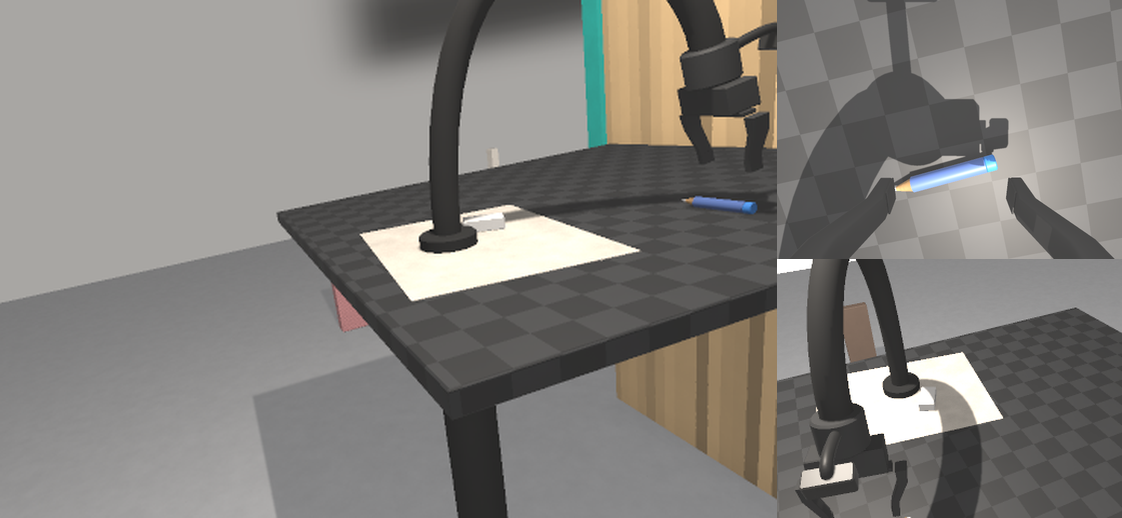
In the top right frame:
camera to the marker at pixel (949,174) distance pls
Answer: 8.0 inches
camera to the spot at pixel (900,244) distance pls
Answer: 9.2 inches
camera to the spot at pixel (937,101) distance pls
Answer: 8.2 inches
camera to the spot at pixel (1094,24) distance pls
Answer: 7.7 inches
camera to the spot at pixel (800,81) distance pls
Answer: 8.3 inches
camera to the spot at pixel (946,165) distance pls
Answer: 8.6 inches
